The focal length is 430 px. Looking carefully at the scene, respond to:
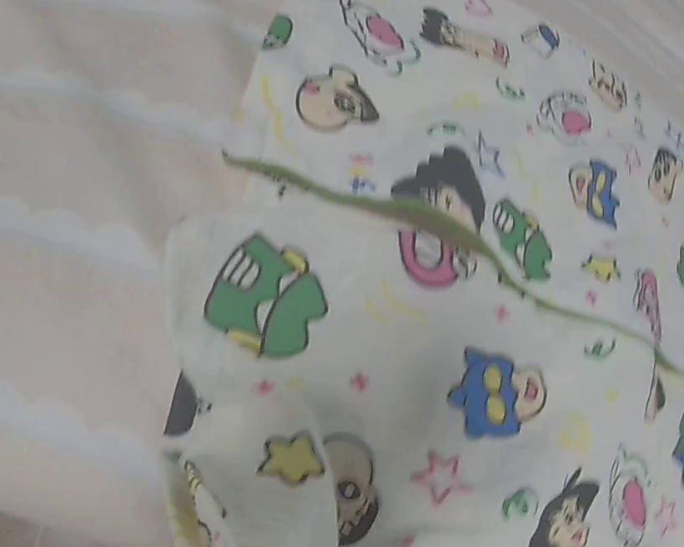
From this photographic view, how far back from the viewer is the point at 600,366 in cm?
22.0

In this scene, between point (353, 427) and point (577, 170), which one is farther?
point (577, 170)

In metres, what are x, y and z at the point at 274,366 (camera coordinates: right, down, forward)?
(-0.025, 0.034, 0.158)

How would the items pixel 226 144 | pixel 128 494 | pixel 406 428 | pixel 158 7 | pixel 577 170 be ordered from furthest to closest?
pixel 577 170 > pixel 158 7 > pixel 226 144 > pixel 406 428 > pixel 128 494

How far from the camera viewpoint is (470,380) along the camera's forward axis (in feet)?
0.64

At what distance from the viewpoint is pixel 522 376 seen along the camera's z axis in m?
0.20

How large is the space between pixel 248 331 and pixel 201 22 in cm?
18.5

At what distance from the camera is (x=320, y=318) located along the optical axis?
176 millimetres

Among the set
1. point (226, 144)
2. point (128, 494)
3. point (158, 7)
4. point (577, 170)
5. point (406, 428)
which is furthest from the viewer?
point (577, 170)

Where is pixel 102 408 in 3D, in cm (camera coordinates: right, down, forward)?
(-9.1, 4.9, 14.3)

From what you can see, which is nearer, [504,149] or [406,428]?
[406,428]

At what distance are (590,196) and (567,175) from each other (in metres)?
0.02

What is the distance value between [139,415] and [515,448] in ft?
0.55

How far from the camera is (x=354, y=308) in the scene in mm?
184

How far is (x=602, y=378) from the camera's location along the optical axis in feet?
0.72

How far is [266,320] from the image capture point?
16.3 cm

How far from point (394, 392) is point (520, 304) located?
81 millimetres

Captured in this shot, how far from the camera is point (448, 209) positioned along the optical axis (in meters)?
0.21

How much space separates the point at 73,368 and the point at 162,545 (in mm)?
85

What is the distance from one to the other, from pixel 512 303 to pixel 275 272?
116 mm

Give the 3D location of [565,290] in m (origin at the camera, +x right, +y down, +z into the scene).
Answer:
(0.116, 0.004, 0.227)

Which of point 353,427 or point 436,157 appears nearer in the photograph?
point 353,427

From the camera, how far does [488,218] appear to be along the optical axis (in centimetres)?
23.0
